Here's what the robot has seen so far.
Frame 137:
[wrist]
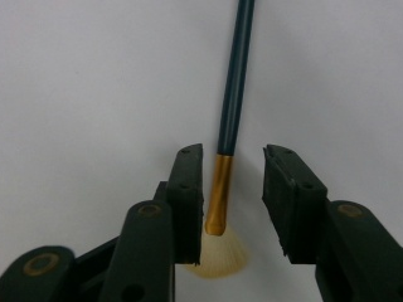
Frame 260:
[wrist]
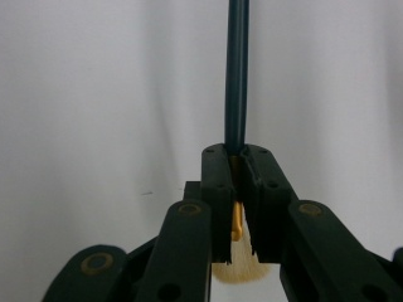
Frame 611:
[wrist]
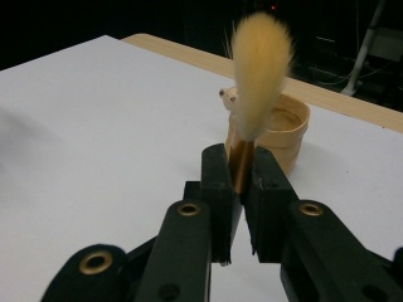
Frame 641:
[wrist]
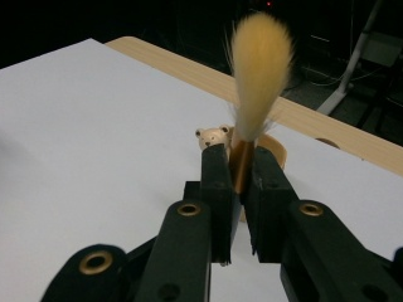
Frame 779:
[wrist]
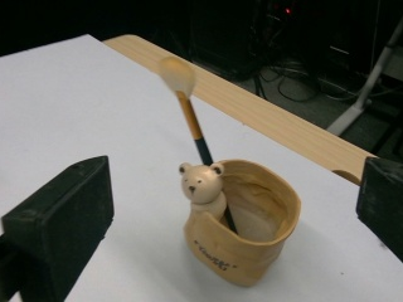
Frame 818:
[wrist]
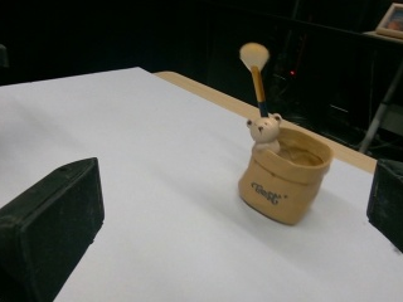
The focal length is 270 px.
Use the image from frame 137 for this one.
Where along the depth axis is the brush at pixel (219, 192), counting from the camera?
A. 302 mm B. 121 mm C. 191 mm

B. 121 mm

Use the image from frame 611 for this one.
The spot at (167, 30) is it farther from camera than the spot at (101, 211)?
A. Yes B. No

A. Yes

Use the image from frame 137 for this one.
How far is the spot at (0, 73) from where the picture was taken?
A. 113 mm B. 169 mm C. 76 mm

A. 113 mm

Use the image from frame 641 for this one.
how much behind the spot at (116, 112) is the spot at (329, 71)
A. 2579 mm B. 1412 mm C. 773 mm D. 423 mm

B. 1412 mm

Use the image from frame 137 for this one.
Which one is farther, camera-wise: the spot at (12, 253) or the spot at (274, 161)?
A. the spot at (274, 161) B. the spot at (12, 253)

B. the spot at (12, 253)

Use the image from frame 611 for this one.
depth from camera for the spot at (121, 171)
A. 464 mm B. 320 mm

B. 320 mm

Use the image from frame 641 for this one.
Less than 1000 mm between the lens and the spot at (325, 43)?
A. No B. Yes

A. No

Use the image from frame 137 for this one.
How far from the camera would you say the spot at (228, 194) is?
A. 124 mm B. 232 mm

A. 124 mm

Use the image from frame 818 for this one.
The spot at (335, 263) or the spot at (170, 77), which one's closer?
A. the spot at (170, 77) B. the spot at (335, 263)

B. the spot at (335, 263)

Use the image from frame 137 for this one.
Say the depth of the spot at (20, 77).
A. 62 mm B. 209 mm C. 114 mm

C. 114 mm

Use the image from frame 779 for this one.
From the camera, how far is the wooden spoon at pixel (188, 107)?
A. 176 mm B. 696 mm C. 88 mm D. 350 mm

A. 176 mm

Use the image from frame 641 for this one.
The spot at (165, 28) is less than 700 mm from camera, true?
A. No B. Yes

A. No

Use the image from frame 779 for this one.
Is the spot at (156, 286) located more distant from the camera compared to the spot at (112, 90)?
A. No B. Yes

A. No

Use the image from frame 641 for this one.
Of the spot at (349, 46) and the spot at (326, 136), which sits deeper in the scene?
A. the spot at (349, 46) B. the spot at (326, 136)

A. the spot at (349, 46)

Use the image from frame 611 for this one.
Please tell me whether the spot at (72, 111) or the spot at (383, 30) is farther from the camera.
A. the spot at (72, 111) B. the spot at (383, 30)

B. the spot at (383, 30)

